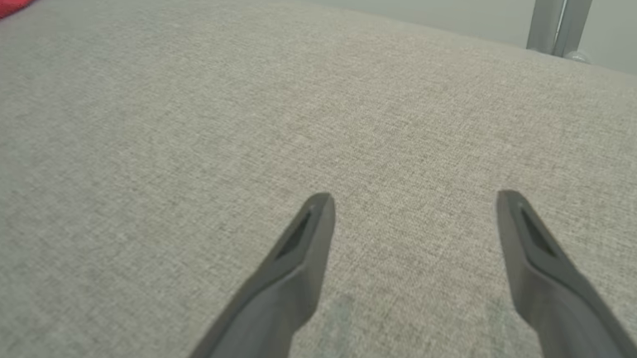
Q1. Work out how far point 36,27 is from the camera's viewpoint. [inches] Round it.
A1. 14 inches.

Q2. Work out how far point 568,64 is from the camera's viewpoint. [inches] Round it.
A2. 10 inches.

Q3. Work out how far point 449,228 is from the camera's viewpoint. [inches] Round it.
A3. 6 inches.

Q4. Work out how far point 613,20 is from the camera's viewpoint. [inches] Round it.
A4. 18 inches.

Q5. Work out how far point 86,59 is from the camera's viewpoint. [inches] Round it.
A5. 12 inches.

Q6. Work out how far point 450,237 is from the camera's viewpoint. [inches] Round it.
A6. 6 inches.

